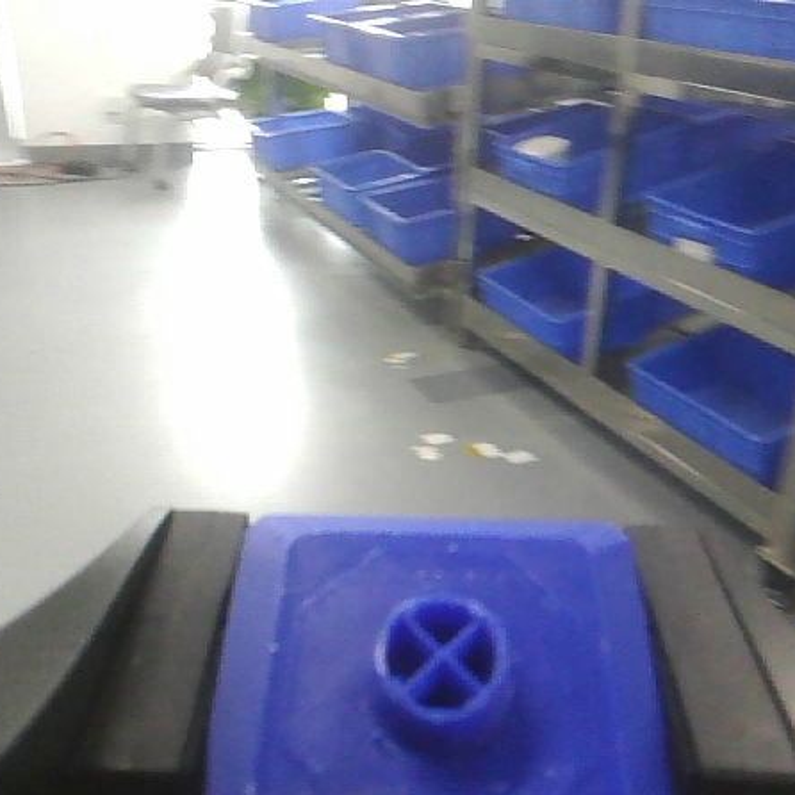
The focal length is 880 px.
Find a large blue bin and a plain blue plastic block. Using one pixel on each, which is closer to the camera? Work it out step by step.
Large blue bin: pixel (539, 293), depth ≈ 259.3 cm
Plain blue plastic block: pixel (442, 672), depth ≈ 8.3 cm
Depths: 8.3 < 259.3
Closer to the camera: plain blue plastic block
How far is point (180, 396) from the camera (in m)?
2.328
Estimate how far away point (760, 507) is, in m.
1.814
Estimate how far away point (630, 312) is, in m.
2.248
